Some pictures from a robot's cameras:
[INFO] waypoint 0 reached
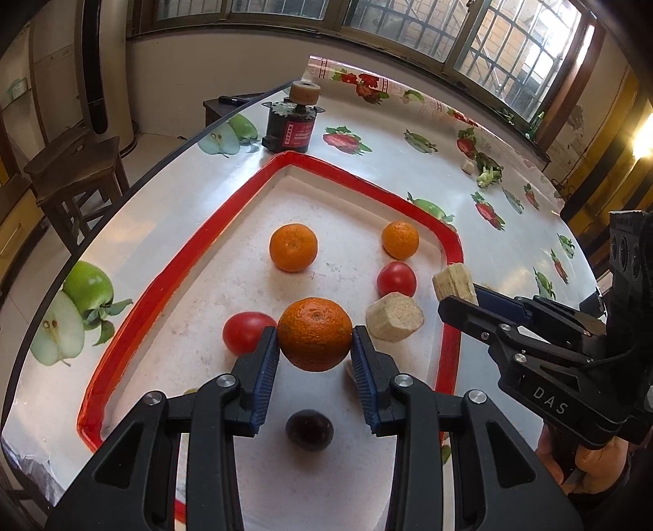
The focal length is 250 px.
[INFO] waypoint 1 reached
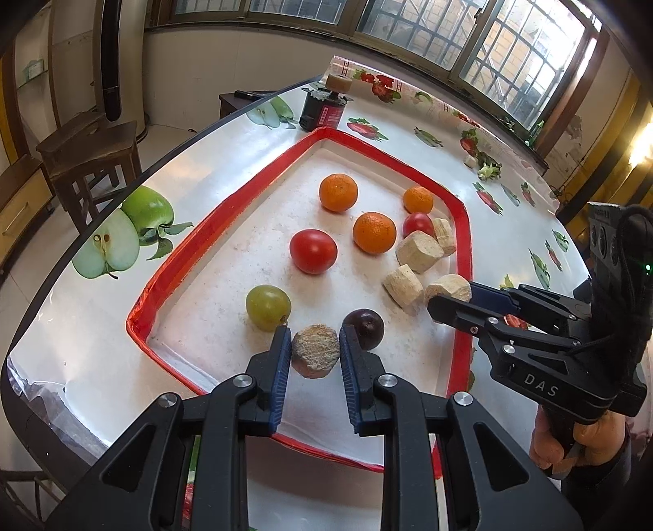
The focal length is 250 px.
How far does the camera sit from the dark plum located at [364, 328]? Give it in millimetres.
148
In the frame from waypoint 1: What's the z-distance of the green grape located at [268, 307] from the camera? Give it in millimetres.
139
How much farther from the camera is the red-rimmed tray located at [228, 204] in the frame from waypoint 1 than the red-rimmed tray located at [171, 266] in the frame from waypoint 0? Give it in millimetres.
25
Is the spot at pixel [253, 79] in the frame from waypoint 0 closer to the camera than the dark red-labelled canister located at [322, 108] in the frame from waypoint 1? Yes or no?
No
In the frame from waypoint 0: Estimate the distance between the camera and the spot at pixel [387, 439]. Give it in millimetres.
139
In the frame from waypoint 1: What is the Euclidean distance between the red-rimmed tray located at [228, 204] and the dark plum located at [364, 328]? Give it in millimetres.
125
